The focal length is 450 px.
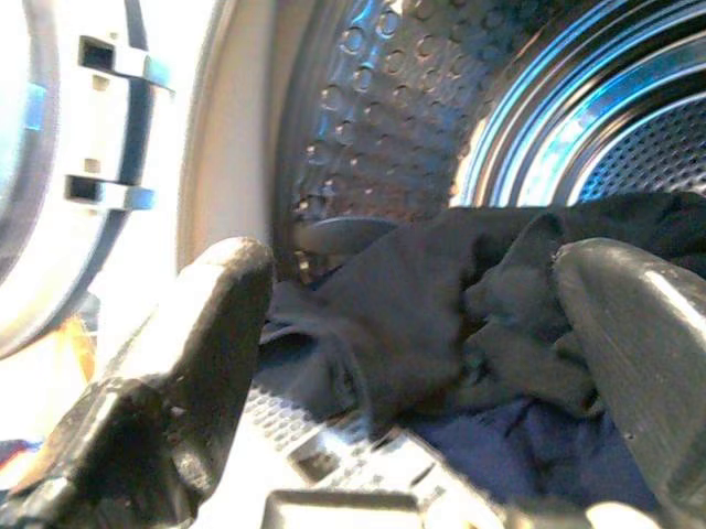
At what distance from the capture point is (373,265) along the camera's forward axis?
0.295 metres

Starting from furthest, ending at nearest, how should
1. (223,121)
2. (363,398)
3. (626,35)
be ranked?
(626,35), (223,121), (363,398)

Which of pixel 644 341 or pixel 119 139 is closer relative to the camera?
pixel 644 341

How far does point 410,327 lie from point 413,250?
6.0 centimetres

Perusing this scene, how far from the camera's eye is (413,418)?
210 millimetres

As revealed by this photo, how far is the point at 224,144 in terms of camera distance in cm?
29.5

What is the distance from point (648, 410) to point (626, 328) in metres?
0.014

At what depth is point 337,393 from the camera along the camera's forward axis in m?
0.223

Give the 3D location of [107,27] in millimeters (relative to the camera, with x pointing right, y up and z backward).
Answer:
(-141, 134, -256)

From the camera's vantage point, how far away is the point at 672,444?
0.068 meters

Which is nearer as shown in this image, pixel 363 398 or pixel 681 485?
pixel 681 485

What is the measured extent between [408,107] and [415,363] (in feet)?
1.153

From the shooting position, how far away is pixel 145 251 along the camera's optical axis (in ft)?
0.931

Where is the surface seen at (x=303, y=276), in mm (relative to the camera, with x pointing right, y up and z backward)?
(-42, -15, -382)

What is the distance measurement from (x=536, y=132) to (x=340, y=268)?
407 millimetres

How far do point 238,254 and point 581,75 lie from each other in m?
0.615

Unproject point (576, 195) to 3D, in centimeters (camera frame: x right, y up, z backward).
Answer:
(30.9, 8.8, -61.3)

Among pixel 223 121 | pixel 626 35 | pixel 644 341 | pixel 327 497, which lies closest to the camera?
pixel 327 497

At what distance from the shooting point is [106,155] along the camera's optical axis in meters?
0.269

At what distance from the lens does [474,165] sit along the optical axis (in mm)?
604

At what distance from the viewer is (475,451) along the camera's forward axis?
18.6cm

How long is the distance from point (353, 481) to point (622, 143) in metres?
0.582

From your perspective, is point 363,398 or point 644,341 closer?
point 644,341
